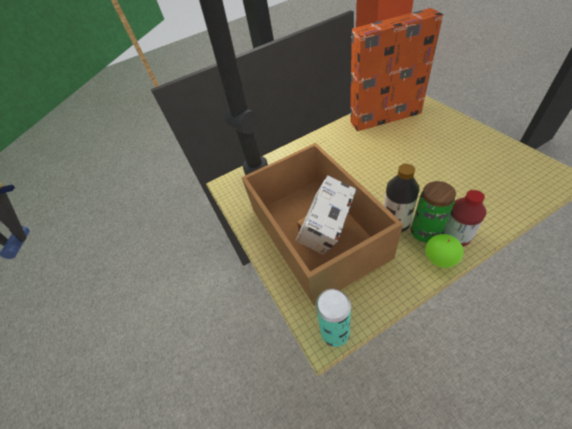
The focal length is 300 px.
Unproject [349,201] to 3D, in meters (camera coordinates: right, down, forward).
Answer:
(0.124, -0.026, 0.592)

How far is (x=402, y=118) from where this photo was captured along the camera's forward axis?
922 mm

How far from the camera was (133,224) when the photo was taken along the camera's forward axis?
2.14 m

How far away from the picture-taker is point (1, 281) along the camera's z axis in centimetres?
198.8

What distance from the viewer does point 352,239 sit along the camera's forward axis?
26.53 inches

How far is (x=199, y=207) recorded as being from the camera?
214.4 centimetres

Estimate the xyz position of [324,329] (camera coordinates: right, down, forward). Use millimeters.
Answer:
(62, 184, 481)

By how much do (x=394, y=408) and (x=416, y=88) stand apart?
122.6 centimetres

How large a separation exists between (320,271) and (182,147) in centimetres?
81.9

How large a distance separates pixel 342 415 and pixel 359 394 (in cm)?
10.9

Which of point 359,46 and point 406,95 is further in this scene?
point 406,95

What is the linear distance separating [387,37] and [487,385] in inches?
54.30

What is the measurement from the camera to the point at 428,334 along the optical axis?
4.580 ft

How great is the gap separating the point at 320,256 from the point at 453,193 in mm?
288

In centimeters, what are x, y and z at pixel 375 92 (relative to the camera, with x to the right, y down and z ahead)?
(25.0, -33.9, 83.3)

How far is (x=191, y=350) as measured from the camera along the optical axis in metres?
1.51

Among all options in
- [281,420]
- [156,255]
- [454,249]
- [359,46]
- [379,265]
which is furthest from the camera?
[156,255]

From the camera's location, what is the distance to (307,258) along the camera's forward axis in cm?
66.1

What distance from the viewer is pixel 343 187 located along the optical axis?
0.60 metres

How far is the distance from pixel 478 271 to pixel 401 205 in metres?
1.26

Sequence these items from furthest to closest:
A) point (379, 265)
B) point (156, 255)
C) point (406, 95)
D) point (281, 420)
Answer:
point (156, 255) > point (281, 420) > point (406, 95) > point (379, 265)

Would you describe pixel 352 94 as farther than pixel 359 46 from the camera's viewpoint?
Yes

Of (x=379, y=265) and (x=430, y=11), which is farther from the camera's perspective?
(x=430, y=11)
